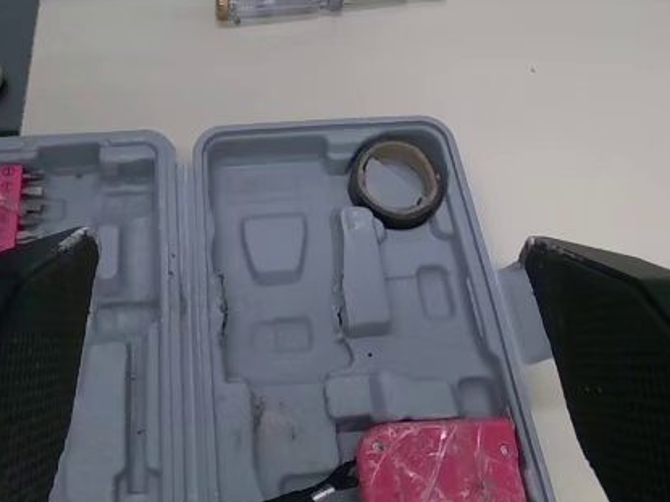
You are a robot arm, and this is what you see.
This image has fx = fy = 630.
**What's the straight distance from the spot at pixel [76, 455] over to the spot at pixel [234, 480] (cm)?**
5.6 cm

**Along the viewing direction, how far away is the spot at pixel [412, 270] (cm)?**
27.0 cm

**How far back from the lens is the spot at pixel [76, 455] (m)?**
0.213 m

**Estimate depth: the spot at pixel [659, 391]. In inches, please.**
2.9 in

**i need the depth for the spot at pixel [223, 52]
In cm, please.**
31.8 cm

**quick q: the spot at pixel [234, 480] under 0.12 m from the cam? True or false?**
False

